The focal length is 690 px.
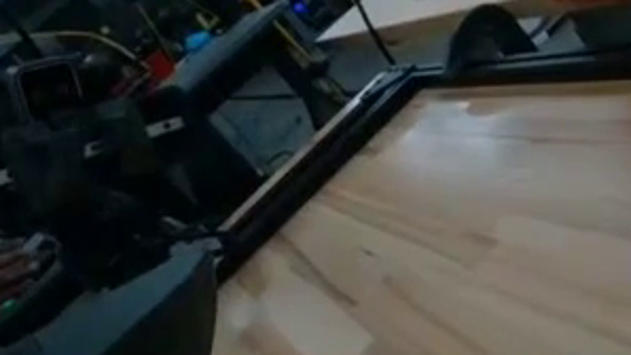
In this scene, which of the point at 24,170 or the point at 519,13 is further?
the point at 519,13

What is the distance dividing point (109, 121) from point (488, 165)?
29.3cm

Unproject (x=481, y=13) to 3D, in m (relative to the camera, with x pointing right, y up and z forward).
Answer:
(0.165, 0.162, 0.672)

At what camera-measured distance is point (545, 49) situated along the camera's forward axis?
1.944 ft

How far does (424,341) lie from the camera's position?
1.329 ft

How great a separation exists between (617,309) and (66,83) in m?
0.451

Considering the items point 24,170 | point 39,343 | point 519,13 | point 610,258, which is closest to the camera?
point 39,343

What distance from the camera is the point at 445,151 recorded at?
1.951 ft

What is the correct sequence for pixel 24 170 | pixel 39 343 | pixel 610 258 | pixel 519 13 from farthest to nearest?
pixel 519 13
pixel 24 170
pixel 610 258
pixel 39 343

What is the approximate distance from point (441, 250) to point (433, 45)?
1.493 feet

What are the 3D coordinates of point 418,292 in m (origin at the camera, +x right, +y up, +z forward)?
(0.068, -0.075, 0.452)

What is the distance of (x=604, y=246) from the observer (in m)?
0.357

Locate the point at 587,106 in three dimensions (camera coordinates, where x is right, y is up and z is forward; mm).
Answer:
(197, 51, 485)

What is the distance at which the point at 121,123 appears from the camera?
1.803ft

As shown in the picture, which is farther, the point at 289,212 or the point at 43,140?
the point at 289,212

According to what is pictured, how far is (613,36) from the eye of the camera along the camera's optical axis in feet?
1.719

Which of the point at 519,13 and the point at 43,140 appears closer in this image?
the point at 43,140

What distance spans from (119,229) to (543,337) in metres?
0.472

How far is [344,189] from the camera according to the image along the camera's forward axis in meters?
0.698

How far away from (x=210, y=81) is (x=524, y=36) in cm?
60.7

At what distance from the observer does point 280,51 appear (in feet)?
3.861

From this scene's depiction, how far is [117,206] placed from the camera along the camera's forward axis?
0.699 meters

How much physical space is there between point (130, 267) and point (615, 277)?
505 mm
